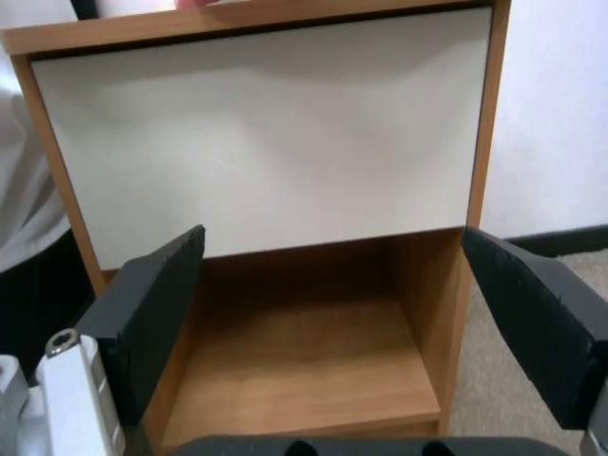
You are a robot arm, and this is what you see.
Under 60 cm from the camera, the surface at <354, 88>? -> yep
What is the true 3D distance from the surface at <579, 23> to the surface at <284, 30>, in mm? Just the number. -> 618
